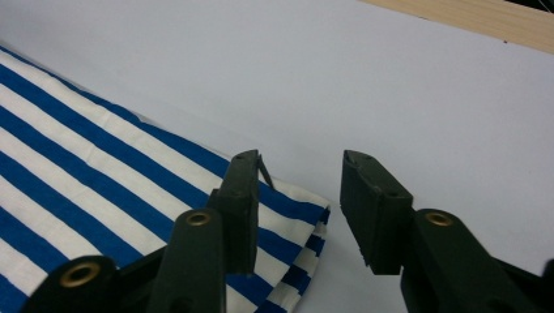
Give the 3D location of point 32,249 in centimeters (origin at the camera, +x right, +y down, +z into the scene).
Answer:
(-11.5, 4.4, 13.2)

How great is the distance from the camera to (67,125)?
0.537ft

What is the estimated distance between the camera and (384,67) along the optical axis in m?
0.189

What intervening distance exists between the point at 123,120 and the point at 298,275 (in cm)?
13.1

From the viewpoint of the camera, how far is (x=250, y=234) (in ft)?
0.242

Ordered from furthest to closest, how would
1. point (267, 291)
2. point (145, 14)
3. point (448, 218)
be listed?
point (145, 14)
point (267, 291)
point (448, 218)

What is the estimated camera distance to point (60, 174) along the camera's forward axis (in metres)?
0.150

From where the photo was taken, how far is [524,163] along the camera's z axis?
156mm

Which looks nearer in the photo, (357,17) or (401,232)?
(401,232)

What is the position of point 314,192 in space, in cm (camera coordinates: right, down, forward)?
(2.0, 1.8, 14.6)

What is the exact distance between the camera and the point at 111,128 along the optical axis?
163 millimetres

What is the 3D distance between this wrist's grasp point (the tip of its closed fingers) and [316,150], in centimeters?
4.9

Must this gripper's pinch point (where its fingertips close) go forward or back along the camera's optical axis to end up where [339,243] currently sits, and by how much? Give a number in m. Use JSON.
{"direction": "forward", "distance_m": 0.022}

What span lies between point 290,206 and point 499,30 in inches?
9.81

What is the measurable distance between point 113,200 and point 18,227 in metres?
0.044

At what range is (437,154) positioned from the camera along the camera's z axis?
0.516ft

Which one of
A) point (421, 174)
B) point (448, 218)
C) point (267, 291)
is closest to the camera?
point (448, 218)

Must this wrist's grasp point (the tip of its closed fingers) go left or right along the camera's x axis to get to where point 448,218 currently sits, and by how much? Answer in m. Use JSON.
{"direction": "right", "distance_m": 0.034}

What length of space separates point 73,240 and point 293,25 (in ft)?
0.627

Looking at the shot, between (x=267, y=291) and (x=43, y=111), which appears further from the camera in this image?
(x=43, y=111)

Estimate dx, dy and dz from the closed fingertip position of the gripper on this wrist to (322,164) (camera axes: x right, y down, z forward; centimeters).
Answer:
(1.6, -0.4, 4.1)

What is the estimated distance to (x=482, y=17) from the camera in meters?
0.250

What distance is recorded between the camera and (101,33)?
0.205 meters

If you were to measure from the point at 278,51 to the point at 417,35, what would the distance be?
0.101 meters

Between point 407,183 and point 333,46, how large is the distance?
0.355 feet

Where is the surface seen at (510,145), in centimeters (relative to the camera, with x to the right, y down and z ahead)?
(13.4, -0.7, 16.1)
